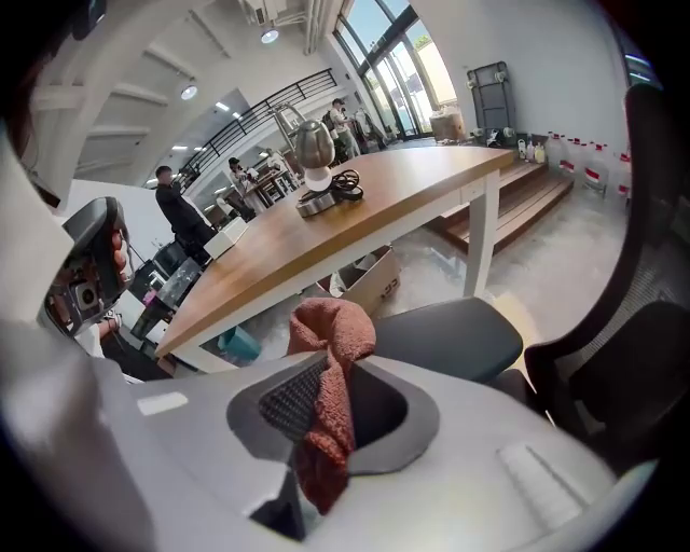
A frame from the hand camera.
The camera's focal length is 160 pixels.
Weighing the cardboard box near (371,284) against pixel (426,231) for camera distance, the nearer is the cardboard box near (371,284).
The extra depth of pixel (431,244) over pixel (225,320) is 878 mm.
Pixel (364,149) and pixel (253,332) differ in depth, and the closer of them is pixel (253,332).
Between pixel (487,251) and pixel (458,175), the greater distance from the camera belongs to pixel (487,251).
